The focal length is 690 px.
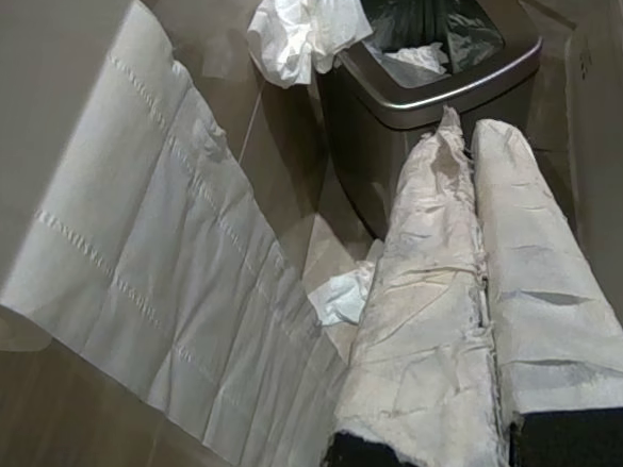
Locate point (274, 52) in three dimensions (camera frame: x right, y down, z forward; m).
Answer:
(-0.030, -0.153, 0.577)

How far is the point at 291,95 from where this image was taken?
69.1cm

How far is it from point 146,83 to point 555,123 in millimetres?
776

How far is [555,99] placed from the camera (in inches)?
35.43

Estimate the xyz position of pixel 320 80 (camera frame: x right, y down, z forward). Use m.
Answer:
(0.009, -0.143, 0.633)

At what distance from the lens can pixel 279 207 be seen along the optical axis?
27.45 inches

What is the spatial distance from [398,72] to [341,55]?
2.31 inches

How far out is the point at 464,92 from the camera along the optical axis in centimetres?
55.0

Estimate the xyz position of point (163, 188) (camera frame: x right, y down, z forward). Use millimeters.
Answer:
(-45, -14, 220)

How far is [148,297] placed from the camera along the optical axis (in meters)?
0.219

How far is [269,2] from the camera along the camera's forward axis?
596mm

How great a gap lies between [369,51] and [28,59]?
0.449 metres

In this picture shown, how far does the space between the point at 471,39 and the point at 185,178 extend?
49.2cm

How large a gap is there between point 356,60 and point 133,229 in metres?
0.415

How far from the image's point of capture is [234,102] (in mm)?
548

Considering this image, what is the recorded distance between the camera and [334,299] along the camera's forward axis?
0.756 metres

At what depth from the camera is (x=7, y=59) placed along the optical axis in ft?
0.597
